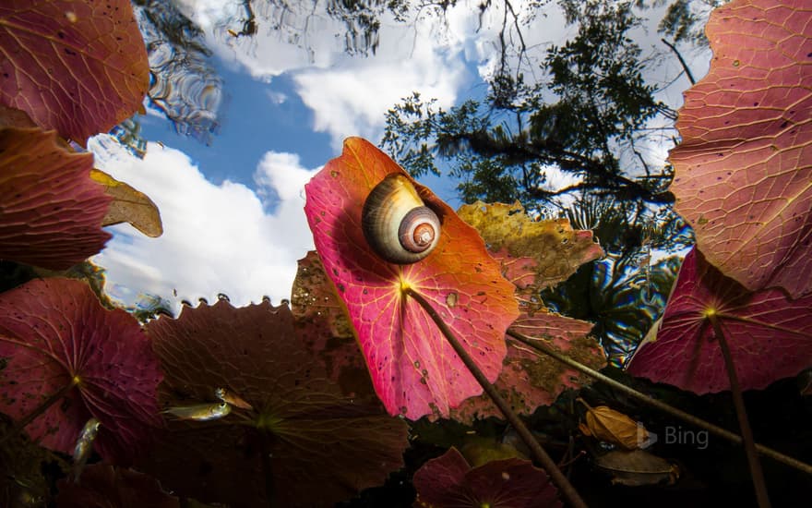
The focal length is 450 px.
| lens-to-dry yellow leaf located at (532, 242) distance | 13.2 inches |
| the floating leaf located at (385, 298)-the snail shell located at (399, 222) closer to camera | the snail shell |
| estimated 3D distance, the floating leaf located at (385, 298) to the dry yellow leaf located at (532, 242) | 5.5 inches |
| the spot at (262, 400) distance from lens | 11.3 inches |
| camera range to the spot at (809, 172) | 9.1 inches |
| the spot at (751, 219) z-depth | 9.3 inches |
| the spot at (280, 364) depth from viewpoint | 10.6 inches |
